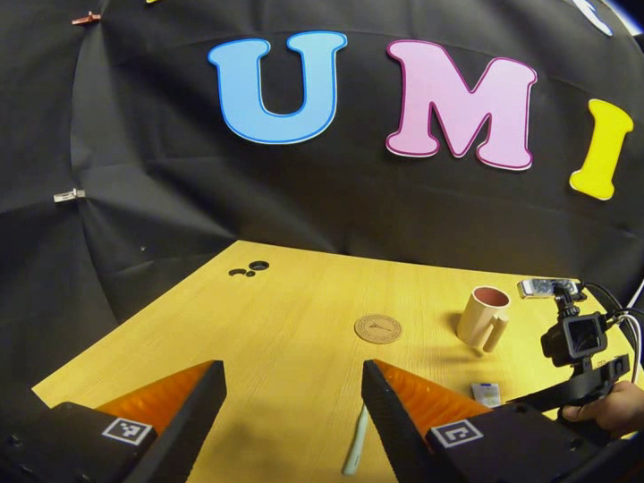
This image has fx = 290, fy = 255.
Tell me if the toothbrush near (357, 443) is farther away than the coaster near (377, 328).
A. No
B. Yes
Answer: A.
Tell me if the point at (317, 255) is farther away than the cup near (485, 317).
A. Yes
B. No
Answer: A.
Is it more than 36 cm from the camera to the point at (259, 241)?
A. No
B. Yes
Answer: B.
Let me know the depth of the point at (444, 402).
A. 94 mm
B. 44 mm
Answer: A.
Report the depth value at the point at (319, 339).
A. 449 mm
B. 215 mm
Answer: A.
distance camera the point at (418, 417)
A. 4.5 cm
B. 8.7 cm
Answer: B.
